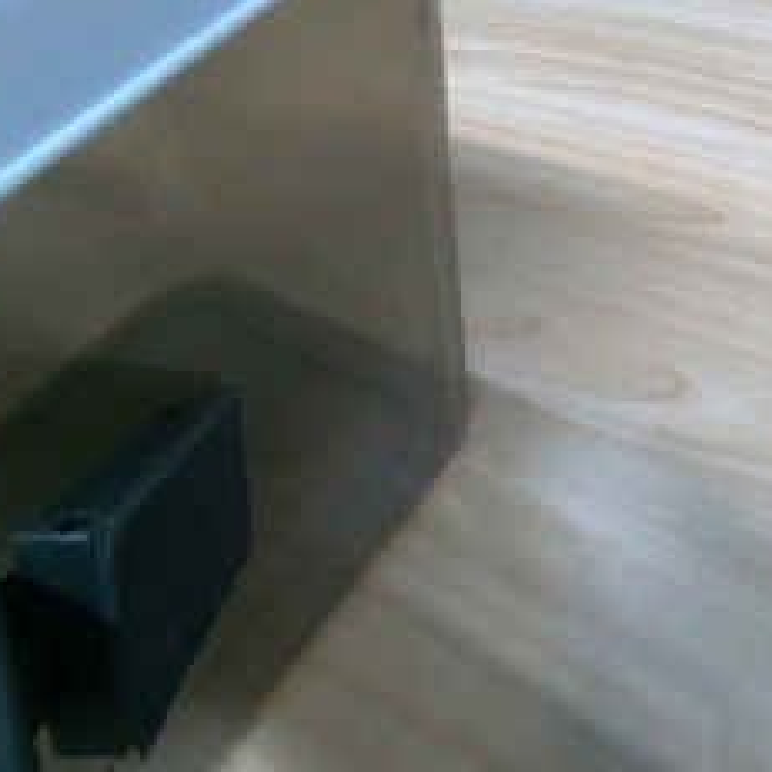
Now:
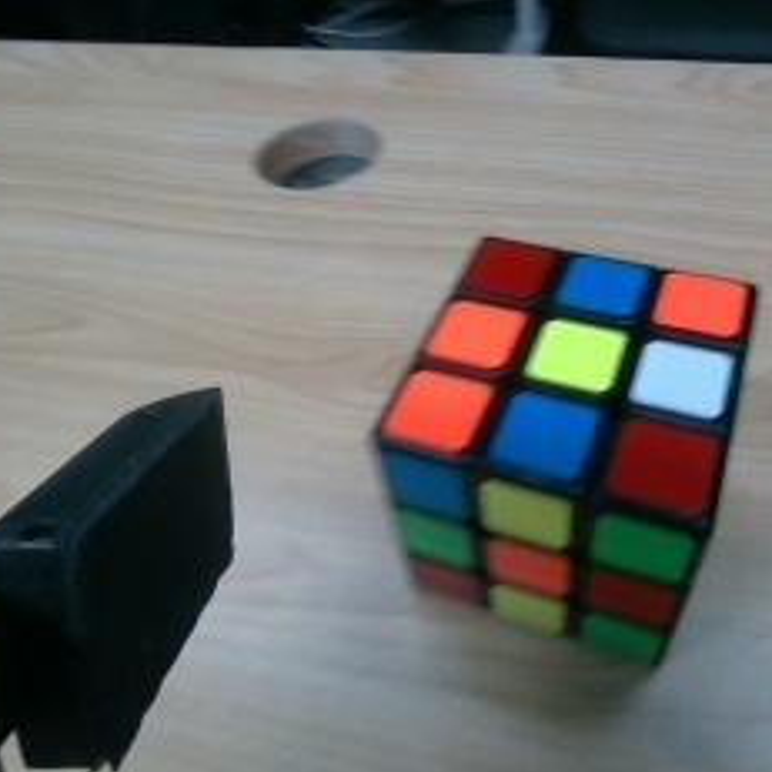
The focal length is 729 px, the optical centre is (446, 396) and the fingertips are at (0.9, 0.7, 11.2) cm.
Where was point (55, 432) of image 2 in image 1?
[725, 330]
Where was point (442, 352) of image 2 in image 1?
out of view
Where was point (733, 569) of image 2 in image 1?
out of view
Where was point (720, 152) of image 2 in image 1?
out of view
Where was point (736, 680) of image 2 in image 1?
out of view
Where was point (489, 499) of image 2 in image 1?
out of view
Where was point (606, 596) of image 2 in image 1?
out of view
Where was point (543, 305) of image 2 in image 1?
out of view
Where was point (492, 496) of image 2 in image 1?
out of view
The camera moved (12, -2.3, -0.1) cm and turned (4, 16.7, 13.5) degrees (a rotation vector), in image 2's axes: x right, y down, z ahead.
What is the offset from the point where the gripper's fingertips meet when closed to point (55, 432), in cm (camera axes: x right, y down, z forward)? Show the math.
In image 1: (725, 330)
Lens distortion: small
With the camera's turn undone = (725, 330) rotated by (-4, -16.7, -13.5) degrees = (486, 348)
Parallax in x = 486 - 55 = 431 px
Pixels from centre = 486 - 446 = 40 px
Depth = (focal length * move right - pixels from centre * move ahead) / parallax = (729 * 12 - 40 * (-0.1)) / 431 = (8748 - (-4)) / 431 = 8752 / 431 = 20.3 cm
Right of the camera = (x - centre x) * depth / focal length = (55 - 446) * 20.3 / 729 = -10.9 cm
Down from the camera = (y - centre y) * depth / focal length = (432 - 396) * 20.3 / 729 = 1.0 cm
Offset = (right, down, depth) - fingertips = (-10.9, 1.0, 20.3) - (0.9, 0.7, 11.2) = (-11.8, 0.3, 9.1) cm
Would closing now pinch that exact spot? no
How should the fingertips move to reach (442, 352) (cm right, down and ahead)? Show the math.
In image 1: out of view, so can't triangulate
Depth by eye ~ 12.9 cm
Right of the camera = (x - centre x) * depth / focal length = (442 - 446) * 12.9 / 729 = -0.1 cm
Down from the camera = (y - centre y) * depth / focal length = (352 - 396) * 12.9 / 729 = -0.8 cm
Offset = (right, down, depth) - fingertips = (-0.1, -0.8, 12.9) - (0.9, 0.7, 11.2) = (-1.0, -1.5, 1.7) cm
Would closing now pinch that exact spot? no
